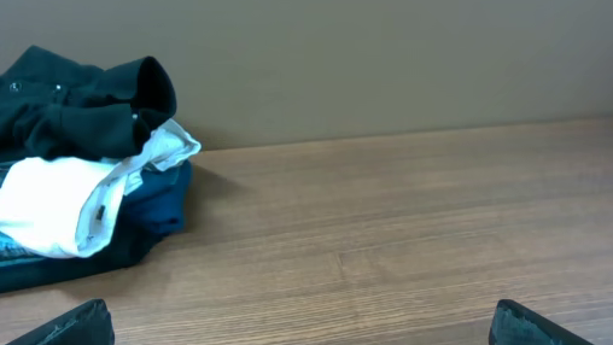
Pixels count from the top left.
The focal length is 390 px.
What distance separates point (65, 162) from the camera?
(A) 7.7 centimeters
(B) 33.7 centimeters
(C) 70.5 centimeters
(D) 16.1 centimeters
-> B
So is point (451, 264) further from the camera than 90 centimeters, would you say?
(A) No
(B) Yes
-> A
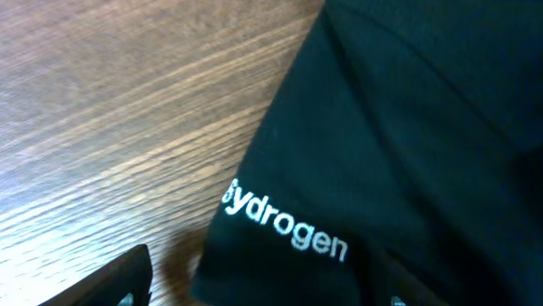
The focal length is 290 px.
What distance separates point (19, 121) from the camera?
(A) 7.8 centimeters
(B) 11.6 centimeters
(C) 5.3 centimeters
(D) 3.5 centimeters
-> B
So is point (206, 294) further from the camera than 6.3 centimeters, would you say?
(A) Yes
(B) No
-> A
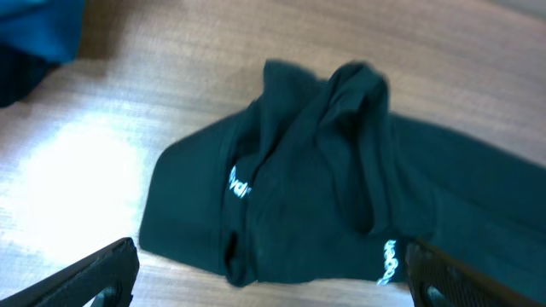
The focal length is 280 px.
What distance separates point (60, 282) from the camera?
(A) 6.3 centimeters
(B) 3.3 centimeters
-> A
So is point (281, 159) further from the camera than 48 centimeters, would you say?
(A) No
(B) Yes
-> A
